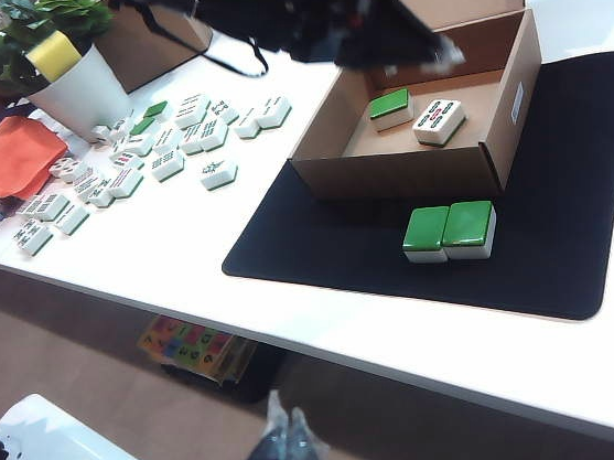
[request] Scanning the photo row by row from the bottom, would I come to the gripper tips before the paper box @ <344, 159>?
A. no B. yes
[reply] B.
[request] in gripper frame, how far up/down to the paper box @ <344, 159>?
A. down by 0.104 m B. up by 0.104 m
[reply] A.
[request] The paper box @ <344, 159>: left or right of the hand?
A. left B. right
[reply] B.
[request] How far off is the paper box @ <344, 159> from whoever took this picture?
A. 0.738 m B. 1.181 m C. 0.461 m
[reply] C.
